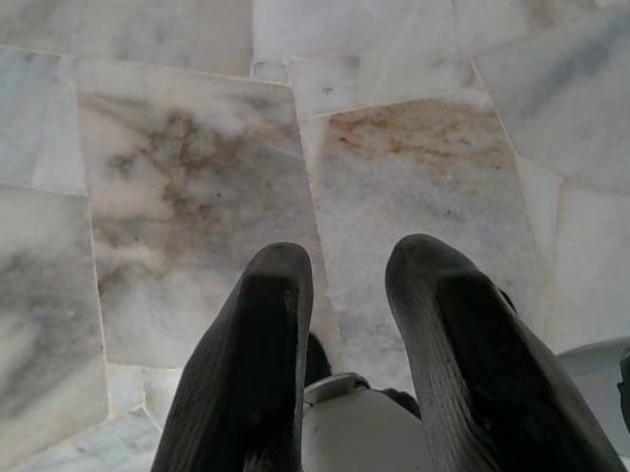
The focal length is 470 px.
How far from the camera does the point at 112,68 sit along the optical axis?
0.680 meters

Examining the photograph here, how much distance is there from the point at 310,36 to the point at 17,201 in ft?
1.622

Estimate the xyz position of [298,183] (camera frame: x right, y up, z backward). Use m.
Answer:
(-0.023, 0.076, -0.676)

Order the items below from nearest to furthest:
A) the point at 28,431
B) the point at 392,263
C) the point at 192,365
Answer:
the point at 192,365 < the point at 392,263 < the point at 28,431

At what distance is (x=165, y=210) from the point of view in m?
0.658

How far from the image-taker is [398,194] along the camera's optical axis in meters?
0.686

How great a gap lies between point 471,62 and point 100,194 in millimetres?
602

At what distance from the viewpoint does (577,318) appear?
2.231ft

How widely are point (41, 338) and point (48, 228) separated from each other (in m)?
0.153

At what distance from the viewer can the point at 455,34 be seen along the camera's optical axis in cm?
72.6

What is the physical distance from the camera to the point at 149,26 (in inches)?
27.25

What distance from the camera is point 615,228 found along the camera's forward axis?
700 millimetres

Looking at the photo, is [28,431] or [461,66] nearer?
[28,431]

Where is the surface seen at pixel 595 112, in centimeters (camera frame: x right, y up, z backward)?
(44.9, 19.8, -72.3)

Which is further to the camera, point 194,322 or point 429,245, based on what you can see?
point 194,322

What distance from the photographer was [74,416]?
621 mm

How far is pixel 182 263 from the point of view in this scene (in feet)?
2.132

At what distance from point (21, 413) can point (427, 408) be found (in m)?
0.711

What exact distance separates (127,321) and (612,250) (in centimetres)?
72.3

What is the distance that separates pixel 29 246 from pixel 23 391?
0.196 meters

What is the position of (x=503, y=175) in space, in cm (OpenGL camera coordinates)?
(29.1, 9.2, -70.0)

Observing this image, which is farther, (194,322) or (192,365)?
(194,322)

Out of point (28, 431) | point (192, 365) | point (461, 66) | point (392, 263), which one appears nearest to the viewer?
point (192, 365)
